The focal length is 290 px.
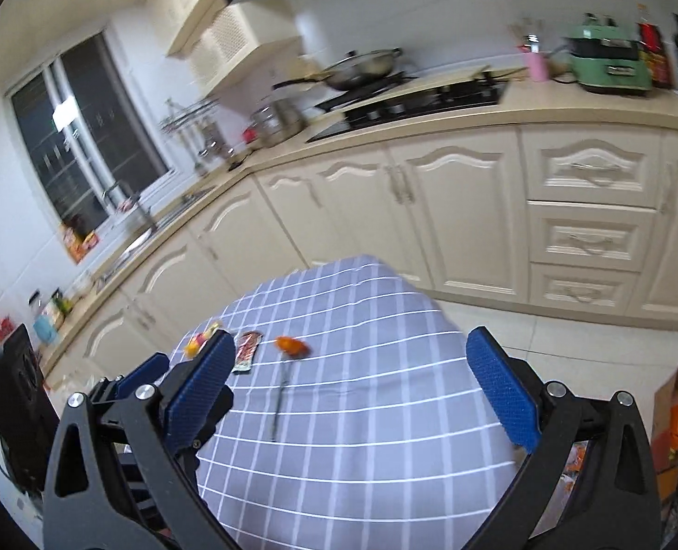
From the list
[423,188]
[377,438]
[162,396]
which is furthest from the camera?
[423,188]

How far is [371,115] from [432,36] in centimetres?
54.2

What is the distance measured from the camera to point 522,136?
523 mm

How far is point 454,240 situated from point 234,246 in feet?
3.307

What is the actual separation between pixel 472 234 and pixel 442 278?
0.936 ft

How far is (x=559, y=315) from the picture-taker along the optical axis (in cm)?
83.5

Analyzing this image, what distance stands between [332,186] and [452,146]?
0.529 meters

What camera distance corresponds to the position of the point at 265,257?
1.487 metres

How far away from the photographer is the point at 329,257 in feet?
4.888

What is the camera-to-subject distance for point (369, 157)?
34.18 inches

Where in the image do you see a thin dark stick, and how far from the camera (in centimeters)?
[279, 400], 31.3 centimeters

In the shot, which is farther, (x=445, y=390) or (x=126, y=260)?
(x=126, y=260)

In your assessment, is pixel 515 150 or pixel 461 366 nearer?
pixel 461 366

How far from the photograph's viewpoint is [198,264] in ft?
4.005

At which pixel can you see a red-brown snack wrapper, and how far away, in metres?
(247, 352), 0.398 metres

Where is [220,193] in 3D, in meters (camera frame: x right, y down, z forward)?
(-0.573, -0.379, 1.249)

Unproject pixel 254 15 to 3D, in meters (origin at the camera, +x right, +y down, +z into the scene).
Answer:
(-0.445, -1.268, 0.927)

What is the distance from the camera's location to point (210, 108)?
5.224 feet

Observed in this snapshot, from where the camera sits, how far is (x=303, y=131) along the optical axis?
1485 millimetres
